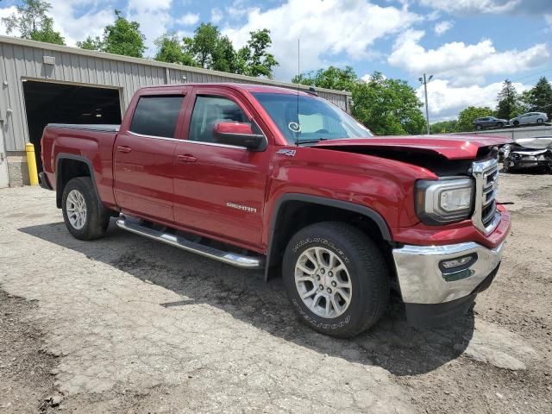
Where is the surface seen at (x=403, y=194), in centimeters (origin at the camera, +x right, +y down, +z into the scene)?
(81, -8, 271)

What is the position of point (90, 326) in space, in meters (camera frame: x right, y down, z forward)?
(-1.45, 0.94, 3.33)

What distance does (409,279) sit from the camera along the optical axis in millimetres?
2707

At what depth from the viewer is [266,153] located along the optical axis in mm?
3457

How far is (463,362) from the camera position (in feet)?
9.62

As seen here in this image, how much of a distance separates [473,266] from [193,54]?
49437 mm

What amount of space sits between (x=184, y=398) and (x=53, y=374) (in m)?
0.92

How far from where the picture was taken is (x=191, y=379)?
8.72 feet

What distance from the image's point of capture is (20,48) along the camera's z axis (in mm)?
12500

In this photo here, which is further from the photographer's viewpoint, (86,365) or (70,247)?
(70,247)

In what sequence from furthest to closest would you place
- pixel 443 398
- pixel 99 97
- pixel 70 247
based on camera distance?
pixel 99 97 > pixel 70 247 > pixel 443 398

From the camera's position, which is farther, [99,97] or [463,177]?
[99,97]

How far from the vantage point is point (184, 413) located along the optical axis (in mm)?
2342

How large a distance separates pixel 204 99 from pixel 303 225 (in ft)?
5.39

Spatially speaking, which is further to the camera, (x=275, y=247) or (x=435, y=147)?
(x=275, y=247)

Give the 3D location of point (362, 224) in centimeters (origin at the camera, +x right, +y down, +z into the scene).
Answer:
(66, 14, 325)

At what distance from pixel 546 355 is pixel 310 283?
5.70ft

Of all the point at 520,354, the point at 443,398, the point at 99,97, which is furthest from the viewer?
the point at 99,97

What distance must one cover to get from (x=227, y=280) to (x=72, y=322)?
1.48 m

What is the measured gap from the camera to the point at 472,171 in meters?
2.88

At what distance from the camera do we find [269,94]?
401 centimetres

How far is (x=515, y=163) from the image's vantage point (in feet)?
51.5

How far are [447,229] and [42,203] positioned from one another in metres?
9.10
